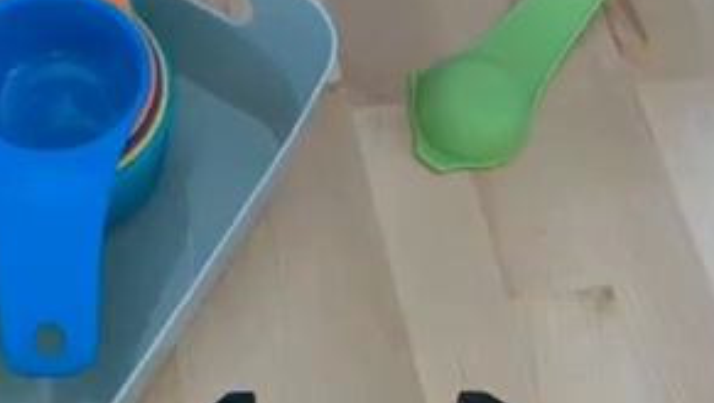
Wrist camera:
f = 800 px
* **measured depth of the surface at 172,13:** 315 millimetres
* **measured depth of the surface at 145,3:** 319 millimetres
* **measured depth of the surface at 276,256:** 327 millimetres
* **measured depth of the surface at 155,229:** 319 millimetres
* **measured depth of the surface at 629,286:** 354 millimetres
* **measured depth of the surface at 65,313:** 240 millimetres
